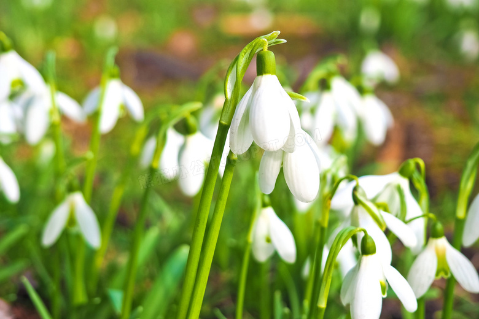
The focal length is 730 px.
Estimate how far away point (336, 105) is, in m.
0.333
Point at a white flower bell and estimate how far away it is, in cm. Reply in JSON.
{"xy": [264, 112], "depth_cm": 18.6}
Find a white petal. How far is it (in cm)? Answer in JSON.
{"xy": [269, 113], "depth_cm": 18.6}
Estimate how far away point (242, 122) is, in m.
0.193
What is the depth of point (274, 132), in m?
0.185
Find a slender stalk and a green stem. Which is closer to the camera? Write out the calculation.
Slender stalk: at (211, 239), depth ≈ 20.5 cm
Green stem: at (134, 256), depth ≈ 25.9 cm
Compare the depths: 20.5 < 25.9
Closer: slender stalk
